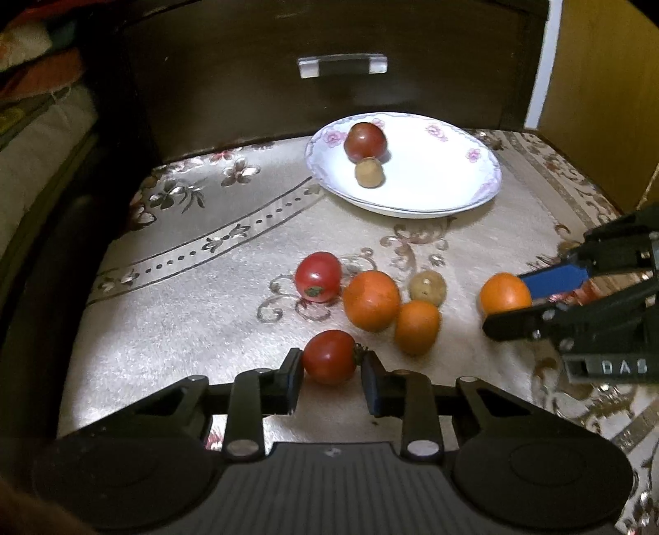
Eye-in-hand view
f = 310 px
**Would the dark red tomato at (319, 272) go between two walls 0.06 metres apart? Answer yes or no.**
yes

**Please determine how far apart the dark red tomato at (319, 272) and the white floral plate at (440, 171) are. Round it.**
About 0.18 metres.

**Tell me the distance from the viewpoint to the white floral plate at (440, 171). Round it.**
The depth is 0.28 metres.

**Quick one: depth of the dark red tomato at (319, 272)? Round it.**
0.19 metres, roughly.

